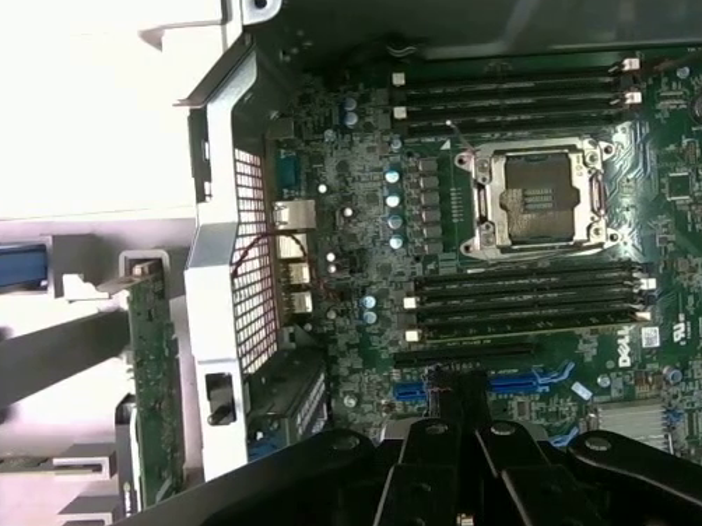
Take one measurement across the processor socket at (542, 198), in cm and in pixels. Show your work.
Physical size ≈ 8.2 cm
Edges: (474, 202), (603, 195)
Size in the image = √((603 - 474)² + (202 - 195)²) = 129 px
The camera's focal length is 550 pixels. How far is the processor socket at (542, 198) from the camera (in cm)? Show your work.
Distance from the camera = focal length × physical size / size in the image = 550 × 8.2 / 129 = 35.0 cm
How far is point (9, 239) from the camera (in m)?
0.360
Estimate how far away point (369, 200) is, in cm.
34.8
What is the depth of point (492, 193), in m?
0.347
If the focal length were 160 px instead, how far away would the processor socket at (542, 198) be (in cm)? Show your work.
Distance from the camera = focal length × physical size / size in the image = 160 × 8.2 / 129 = 10.2 cm
